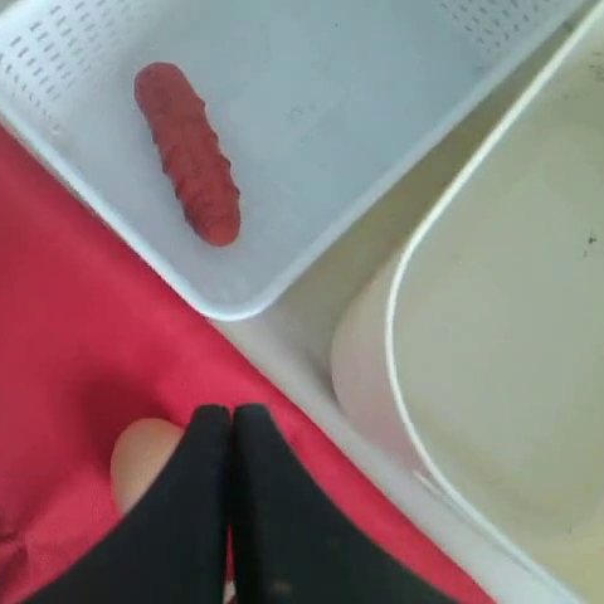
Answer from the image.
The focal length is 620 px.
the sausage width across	2.9cm
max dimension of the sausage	9.4cm
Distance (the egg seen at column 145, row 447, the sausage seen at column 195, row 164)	12.7cm
